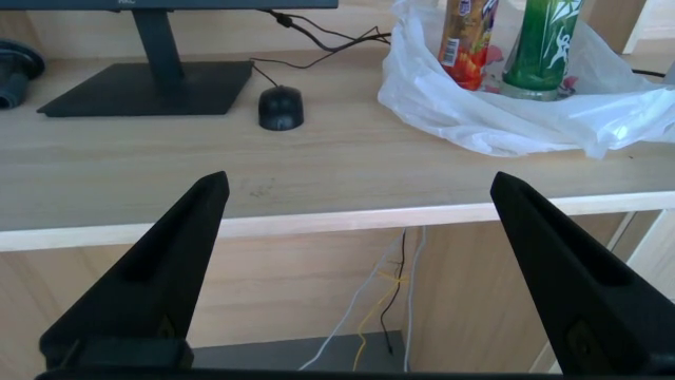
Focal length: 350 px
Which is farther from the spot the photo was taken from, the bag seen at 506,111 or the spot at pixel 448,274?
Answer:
spot at pixel 448,274
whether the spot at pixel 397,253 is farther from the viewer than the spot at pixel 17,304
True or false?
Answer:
True
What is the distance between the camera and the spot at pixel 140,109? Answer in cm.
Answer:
40.2
